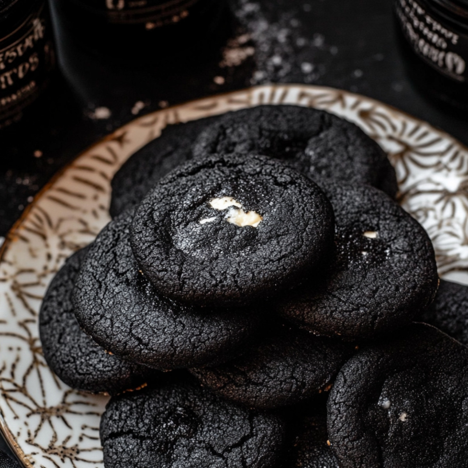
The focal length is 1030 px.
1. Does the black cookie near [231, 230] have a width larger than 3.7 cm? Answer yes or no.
yes
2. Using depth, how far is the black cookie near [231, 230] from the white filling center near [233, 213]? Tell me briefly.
Roughly 0.8 cm.
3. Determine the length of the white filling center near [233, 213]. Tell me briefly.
2.0 cm end to end.
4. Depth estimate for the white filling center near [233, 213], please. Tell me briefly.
I'd say 36.7 cm.
